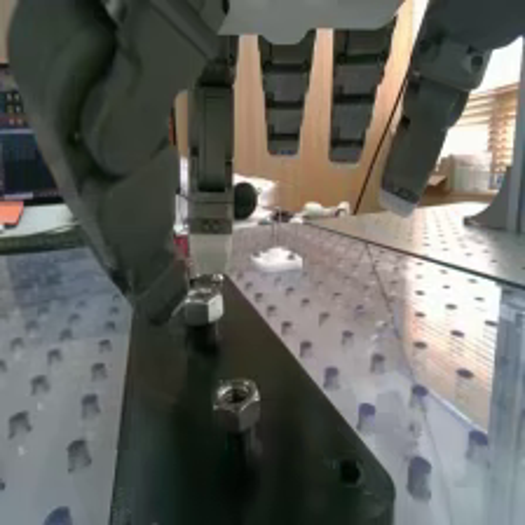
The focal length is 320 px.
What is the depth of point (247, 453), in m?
0.09
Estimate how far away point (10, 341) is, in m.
0.19
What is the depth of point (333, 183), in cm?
298.3
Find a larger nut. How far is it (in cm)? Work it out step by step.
Pixel: (237, 401)
Edge pixels: (214, 406), (258, 406)
Span in pixels = 258 - 214 = 44 px
Real span ≈ 1.2 cm
Distance from the camera = focal length * real span / span in pixels = 320 * 1.2 / 44 = 8.7 cm
